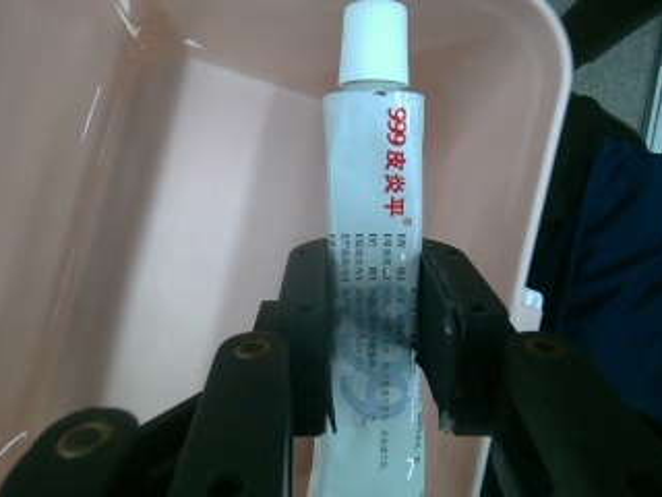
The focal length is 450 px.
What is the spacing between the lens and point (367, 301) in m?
0.097

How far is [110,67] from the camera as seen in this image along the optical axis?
218mm

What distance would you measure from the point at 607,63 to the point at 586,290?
109.4 cm

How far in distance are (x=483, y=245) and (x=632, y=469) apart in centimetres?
11.3

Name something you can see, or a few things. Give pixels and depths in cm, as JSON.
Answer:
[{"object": "white tube", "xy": [373, 208], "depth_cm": 9.6}]

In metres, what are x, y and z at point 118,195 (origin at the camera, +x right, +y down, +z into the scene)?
(-0.104, -0.026, 0.220)

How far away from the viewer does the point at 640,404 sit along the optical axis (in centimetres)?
30.6

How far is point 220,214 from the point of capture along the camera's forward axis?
23.4 cm

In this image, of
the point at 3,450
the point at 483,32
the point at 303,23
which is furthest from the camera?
the point at 3,450

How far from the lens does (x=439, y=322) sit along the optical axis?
0.277 ft

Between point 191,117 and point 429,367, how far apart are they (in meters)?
0.189

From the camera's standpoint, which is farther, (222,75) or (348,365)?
(222,75)

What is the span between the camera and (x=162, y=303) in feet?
0.743

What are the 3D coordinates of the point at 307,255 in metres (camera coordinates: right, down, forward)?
(-0.005, 0.002, 0.100)

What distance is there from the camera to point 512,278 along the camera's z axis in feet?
0.447

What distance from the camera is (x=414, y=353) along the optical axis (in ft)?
0.320

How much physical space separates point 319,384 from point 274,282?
6.55 inches

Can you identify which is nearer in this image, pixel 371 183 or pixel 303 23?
pixel 371 183
